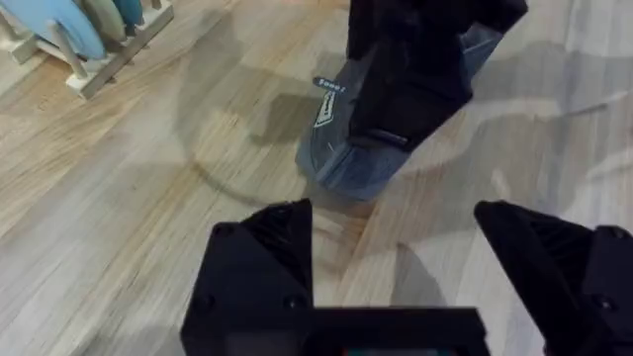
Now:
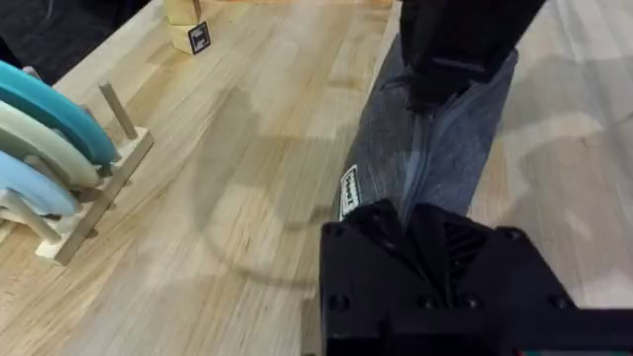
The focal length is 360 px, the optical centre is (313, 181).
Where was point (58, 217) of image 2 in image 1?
[85, 59]
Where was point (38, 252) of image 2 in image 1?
[68, 82]
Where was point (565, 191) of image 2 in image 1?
[501, 150]
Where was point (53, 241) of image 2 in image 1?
[81, 77]
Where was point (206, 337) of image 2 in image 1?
[190, 179]
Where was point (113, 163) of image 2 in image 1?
[137, 26]
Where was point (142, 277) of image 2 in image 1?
[148, 125]
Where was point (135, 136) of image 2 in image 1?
[159, 7]
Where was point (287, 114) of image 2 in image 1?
[295, 23]
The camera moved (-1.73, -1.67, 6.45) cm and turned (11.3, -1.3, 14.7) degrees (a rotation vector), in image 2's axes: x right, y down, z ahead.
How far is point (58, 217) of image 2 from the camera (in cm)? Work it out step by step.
In image 1: (85, 59)
Lens distortion: small
With the camera's turn undone = (85, 59) rotated by (-11.3, 1.3, -14.7) degrees = (89, 192)
Parallax in x = 89 - 58 = 31 px
Pixels from centre = 89 - 313 = -224 px
Depth = (focal length * move right - pixels from centre * move ahead) / parallax = (360 * (-1.73) - (-224) * 6.45) / 31 = (-622.8 - (-1444.8)) / 31 = 822 / 31 = 26.5 cm
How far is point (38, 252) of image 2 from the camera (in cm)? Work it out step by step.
In image 1: (68, 82)
Lens distortion: small
With the camera's turn undone = (68, 82) rotated by (-11.3, 1.3, -14.7) degrees = (76, 217)
Parallax in x = 76 - 38 = 38 px
Pixels from centre = 76 - 313 = -237 px
Depth = (focal length * move right - pixels from centre * move ahead) / parallax = (360 * (-1.73) - (-237) * 6.45) / 38 = (-622.8 - (-1528.65)) / 38 = 905.85 / 38 = 23.8 cm
